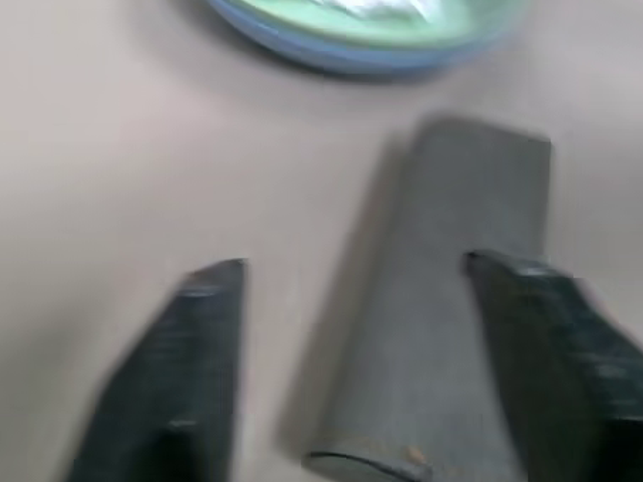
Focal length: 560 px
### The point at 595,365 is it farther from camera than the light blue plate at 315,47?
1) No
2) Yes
1) No

